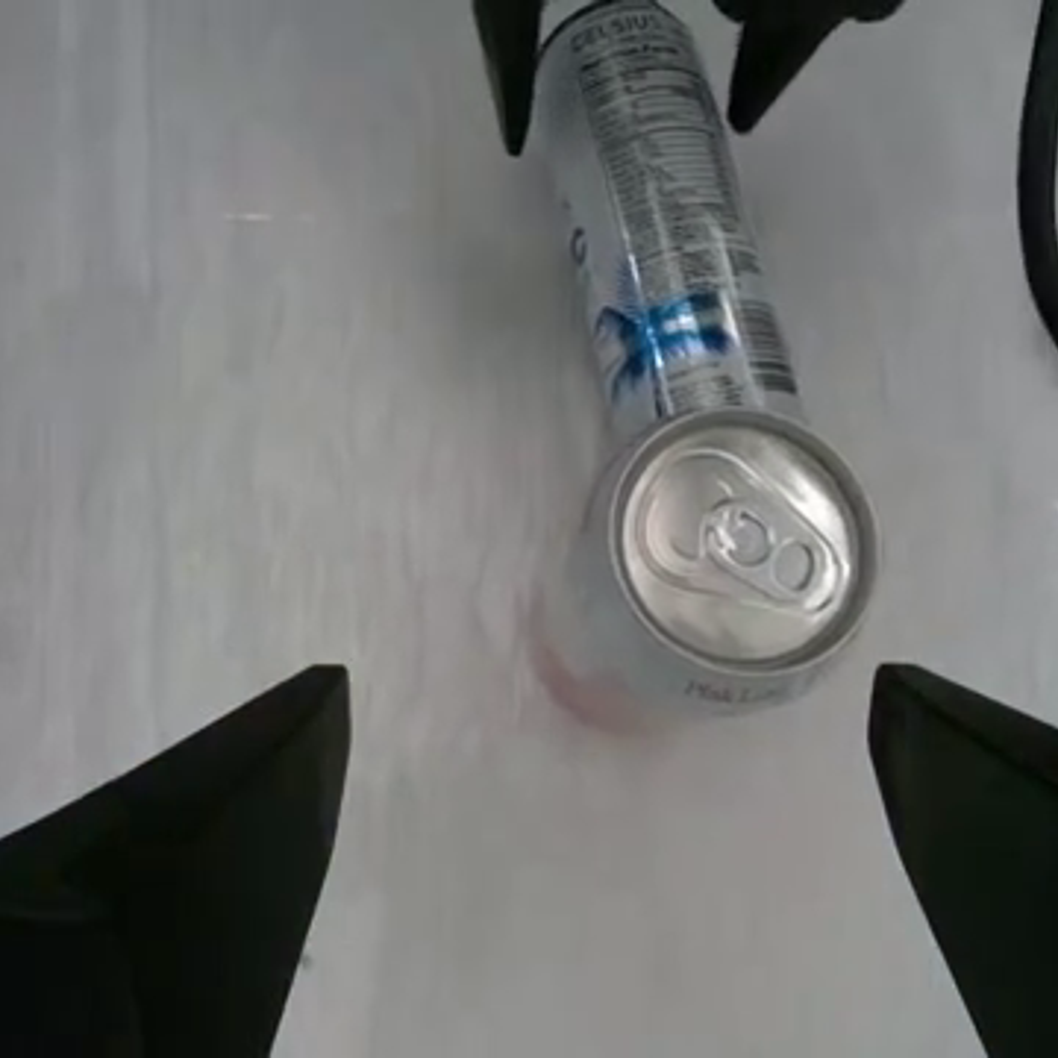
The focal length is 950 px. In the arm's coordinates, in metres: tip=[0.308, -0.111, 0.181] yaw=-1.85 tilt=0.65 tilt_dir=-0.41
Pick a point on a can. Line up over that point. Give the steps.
Can: pixel (627, 119)
Where the gripper would land: (493, 779)
Offset right in the picture ≈ 0.036 m
Offset up in the picture ≈ 0.189 m
Picture right, in the arm's axes = (cos(yaw), sin(yaw)) = (cos(-1.85), sin(-1.85)) = (-0.276, -0.961)
Picture up, in the arm's axes = (-sin(yaw), cos(yaw)) = (0.961, -0.276)
Move = offset right × picture right + offset up × picture up = 0.036 × (-0.276, -0.961) + 0.189 × (0.961, -0.276) = (0.172, -0.087) m
Goal = tip + move = (0.308, -0.111) + (0.172, -0.087) = (0.480, -0.198) m
Length of the move = √(0.172² + (-0.087)²) = 0.193 m
Lined up before the move (within 0.02 m)? 0.193 ≥ 0.02, so no
